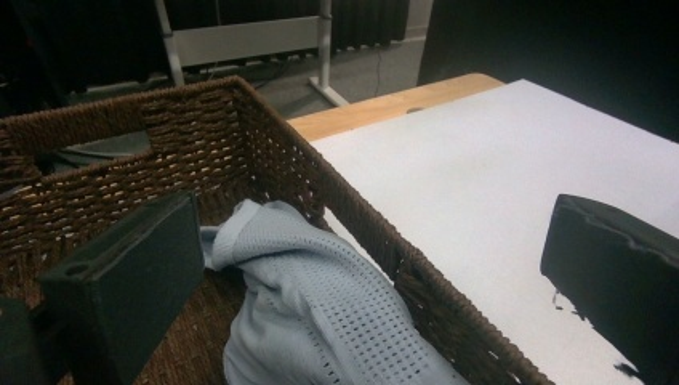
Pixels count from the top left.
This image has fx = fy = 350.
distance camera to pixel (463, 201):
15 in.
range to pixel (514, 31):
43 in.
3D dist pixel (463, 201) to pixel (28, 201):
16 in.
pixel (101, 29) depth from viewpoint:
65 in.
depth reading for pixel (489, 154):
18 in.
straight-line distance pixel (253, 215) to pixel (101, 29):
77 in.
